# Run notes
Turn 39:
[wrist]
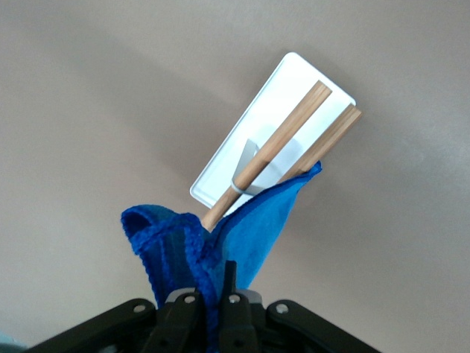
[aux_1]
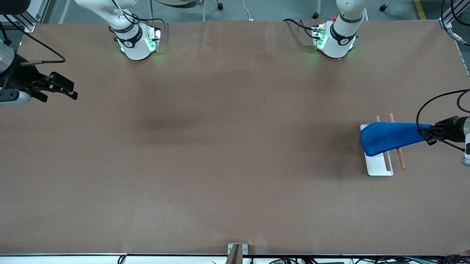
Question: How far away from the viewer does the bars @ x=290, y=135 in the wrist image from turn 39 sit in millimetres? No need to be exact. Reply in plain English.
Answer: The depth of the bars @ x=290, y=135 in the wrist image from turn 39 is 251 mm.

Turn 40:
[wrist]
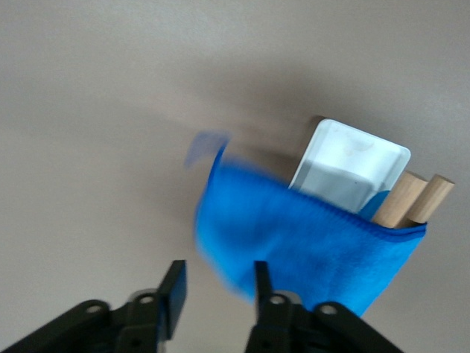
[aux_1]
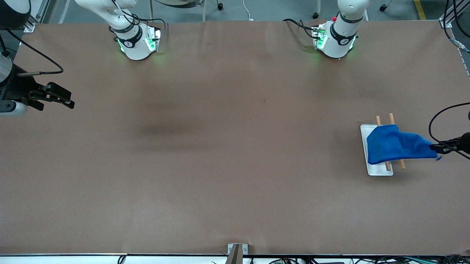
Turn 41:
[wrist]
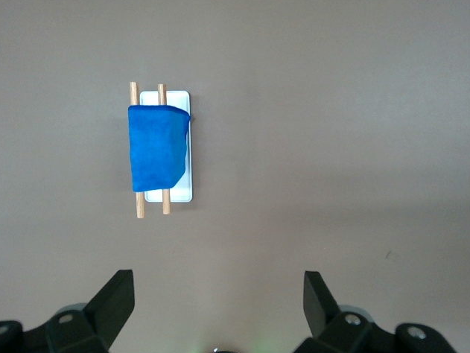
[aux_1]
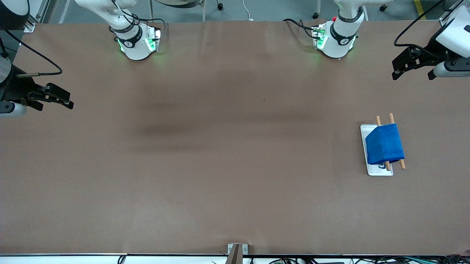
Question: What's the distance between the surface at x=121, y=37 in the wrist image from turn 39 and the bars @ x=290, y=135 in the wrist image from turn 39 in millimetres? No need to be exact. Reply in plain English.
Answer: Measured point to point, the surface at x=121, y=37 in the wrist image from turn 39 and the bars @ x=290, y=135 in the wrist image from turn 39 are 262 mm apart.

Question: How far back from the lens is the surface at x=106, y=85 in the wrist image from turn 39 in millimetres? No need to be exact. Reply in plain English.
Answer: By my estimate, the surface at x=106, y=85 in the wrist image from turn 39 is 393 mm from the camera.

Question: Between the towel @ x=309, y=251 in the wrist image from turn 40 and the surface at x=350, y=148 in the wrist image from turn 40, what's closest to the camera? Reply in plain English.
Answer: Measured from the camera, the closer of the towel @ x=309, y=251 in the wrist image from turn 40 and the surface at x=350, y=148 in the wrist image from turn 40 is the towel @ x=309, y=251 in the wrist image from turn 40.

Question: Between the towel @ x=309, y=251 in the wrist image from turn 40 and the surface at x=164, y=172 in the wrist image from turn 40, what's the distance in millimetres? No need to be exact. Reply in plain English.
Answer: The distance separating the towel @ x=309, y=251 in the wrist image from turn 40 and the surface at x=164, y=172 in the wrist image from turn 40 is roughly 197 mm.

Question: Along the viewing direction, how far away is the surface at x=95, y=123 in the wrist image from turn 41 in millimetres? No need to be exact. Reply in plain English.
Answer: The surface at x=95, y=123 in the wrist image from turn 41 lies at roughly 640 mm from the camera.

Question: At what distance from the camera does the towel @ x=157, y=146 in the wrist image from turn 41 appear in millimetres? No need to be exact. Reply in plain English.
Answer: The range from the camera to the towel @ x=157, y=146 in the wrist image from turn 41 is 520 mm.

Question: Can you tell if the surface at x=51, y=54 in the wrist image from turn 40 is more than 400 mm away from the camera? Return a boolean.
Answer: false

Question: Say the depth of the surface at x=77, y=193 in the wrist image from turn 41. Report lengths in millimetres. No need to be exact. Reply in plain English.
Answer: The distance from the camera to the surface at x=77, y=193 in the wrist image from turn 41 is 663 mm.

